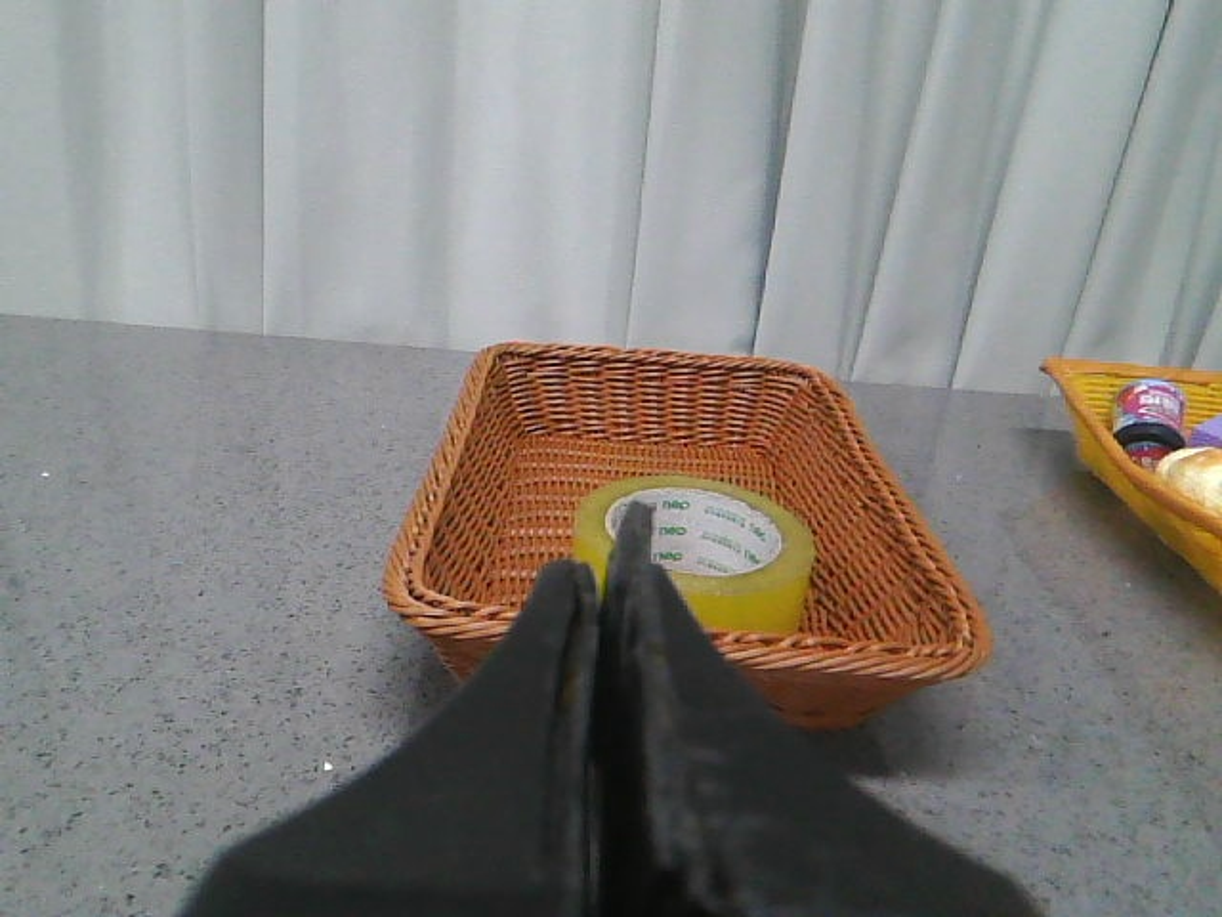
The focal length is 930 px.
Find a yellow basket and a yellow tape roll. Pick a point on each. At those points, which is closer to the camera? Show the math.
Yellow basket: pixel (1190, 530), depth: about 52.9 cm
Yellow tape roll: pixel (736, 553), depth: about 46.4 cm
Comparison: 46.4 < 52.9
Answer: yellow tape roll
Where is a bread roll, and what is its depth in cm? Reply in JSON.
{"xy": [1190, 469], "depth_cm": 52.9}
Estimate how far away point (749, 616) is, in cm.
38.3
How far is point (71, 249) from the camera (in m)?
0.787
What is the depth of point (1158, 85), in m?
0.768
